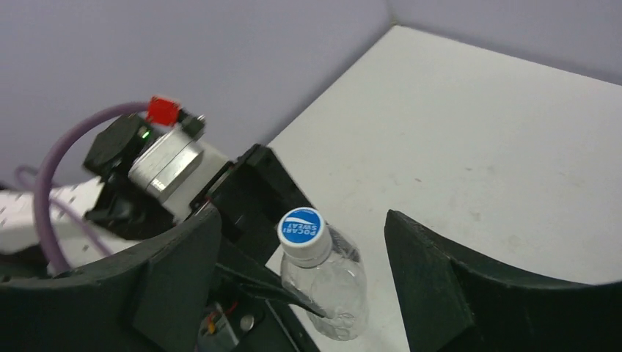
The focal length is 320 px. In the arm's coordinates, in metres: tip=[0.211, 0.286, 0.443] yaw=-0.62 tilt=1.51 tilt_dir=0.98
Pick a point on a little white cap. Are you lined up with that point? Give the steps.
Little white cap: pixel (305, 240)
Going straight down, the gripper lands at: (428, 345)
Gap right in the image ≈ -0.014 m
Gap up in the image ≈ 0.005 m
Image right, in the arm's axes = (cos(yaw), sin(yaw)) = (cos(-0.62), sin(-0.62)) = (0.814, -0.581)
Image up, in the arm's axes = (-sin(yaw), cos(yaw)) = (0.581, 0.814)
Move = gap right × image right + gap up × image up = -0.014 × (0.814, -0.581) + 0.005 × (0.581, 0.814) = (-0.008, 0.012) m
Target = tip + move = (0.211, 0.286) + (-0.008, 0.012) = (0.203, 0.298) m
Length of the move = √((-0.008)² + 0.012²) = 0.014 m
Lined up (within 0.02 m)? 0.014 < 0.02, so yes
